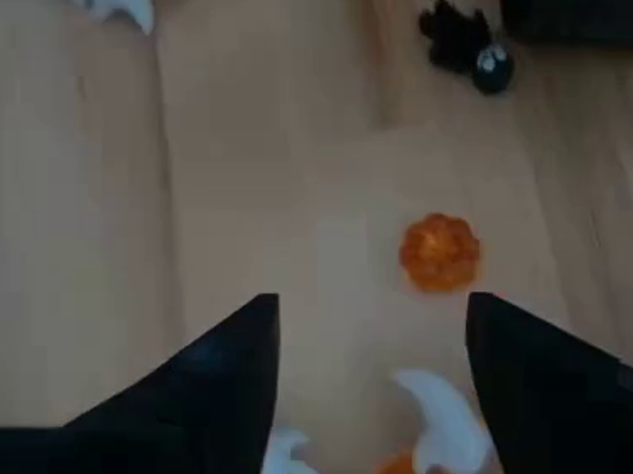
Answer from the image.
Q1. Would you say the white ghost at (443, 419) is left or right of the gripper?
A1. right

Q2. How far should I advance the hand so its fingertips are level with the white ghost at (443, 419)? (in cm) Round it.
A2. 2 centimeters

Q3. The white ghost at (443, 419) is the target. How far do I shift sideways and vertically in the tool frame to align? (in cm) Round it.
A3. right by 2 centimeters; down by 4 centimeters

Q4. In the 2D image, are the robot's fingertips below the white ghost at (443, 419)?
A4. no

